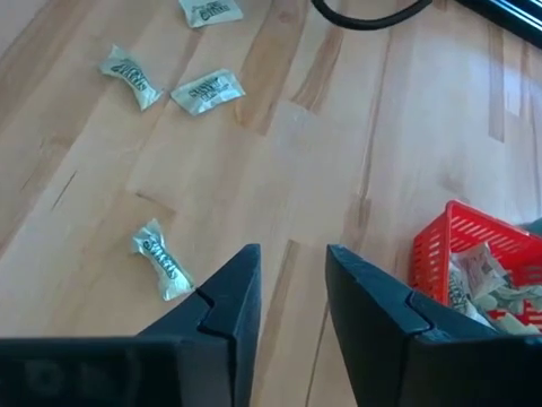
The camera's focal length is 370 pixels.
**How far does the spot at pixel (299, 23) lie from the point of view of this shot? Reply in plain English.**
The camera is separated from the spot at pixel (299, 23) by 38cm.

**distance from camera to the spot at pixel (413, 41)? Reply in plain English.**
The spot at pixel (413, 41) has a depth from the camera of 43cm.

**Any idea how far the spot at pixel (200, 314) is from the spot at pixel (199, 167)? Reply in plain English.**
Going straight from the spot at pixel (200, 314) to the spot at pixel (199, 167) covers 23cm.

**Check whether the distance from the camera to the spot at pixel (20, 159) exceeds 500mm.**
no

